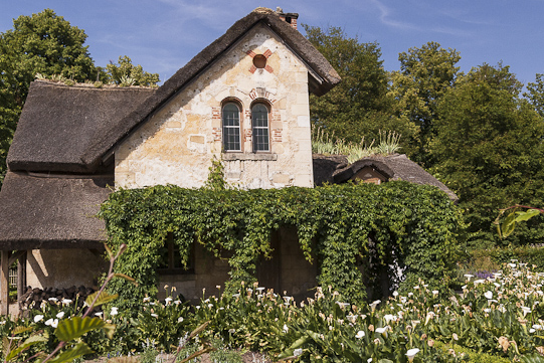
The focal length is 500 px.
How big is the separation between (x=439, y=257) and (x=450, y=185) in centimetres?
1811

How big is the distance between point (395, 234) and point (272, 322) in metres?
5.48

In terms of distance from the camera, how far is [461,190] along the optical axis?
28.5m

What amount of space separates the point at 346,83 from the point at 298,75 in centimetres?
2279

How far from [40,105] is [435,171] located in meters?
20.3

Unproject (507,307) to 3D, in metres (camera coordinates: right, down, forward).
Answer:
(3.52, 1.88, 7.46)

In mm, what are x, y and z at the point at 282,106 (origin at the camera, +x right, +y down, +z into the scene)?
(255, -1895, 12751)

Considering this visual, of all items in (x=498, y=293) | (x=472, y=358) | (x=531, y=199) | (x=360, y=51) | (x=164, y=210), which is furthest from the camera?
(x=360, y=51)

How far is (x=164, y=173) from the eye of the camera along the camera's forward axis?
1202cm

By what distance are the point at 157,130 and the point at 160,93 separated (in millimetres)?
878

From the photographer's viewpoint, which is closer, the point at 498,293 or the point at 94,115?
the point at 498,293

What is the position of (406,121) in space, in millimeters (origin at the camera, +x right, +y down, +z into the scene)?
(9035, -4039, 33824)

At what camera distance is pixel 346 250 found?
11.2 meters

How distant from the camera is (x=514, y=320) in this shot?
6.67 metres

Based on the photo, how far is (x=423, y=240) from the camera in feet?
38.4

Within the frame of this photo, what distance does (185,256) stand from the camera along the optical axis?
10.4 metres

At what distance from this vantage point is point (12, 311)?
46.9 feet

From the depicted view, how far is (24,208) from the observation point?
38.8 ft

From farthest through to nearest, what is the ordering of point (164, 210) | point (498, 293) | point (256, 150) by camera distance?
point (256, 150) > point (164, 210) > point (498, 293)

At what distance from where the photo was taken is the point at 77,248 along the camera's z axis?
1296cm

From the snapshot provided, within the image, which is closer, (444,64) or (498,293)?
(498,293)

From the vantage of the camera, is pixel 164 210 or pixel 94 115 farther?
pixel 94 115

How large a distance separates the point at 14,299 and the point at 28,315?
24.1ft
